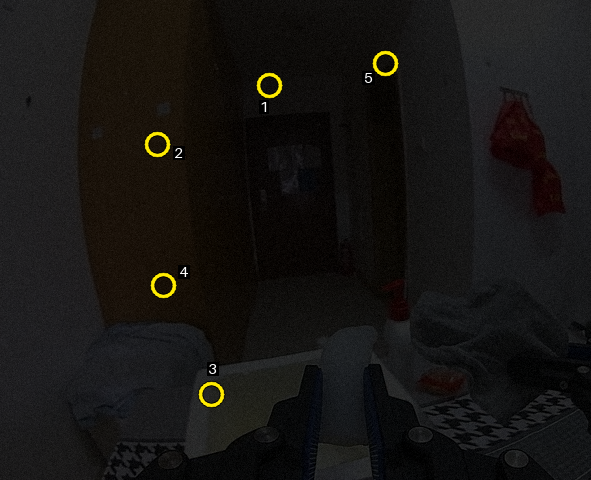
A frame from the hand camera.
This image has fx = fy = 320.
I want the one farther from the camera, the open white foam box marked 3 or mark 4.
Probably mark 4.
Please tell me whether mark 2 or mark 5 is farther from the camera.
It would be mark 5.
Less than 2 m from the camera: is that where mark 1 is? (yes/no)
No.
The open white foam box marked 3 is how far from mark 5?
approx 2.58 m
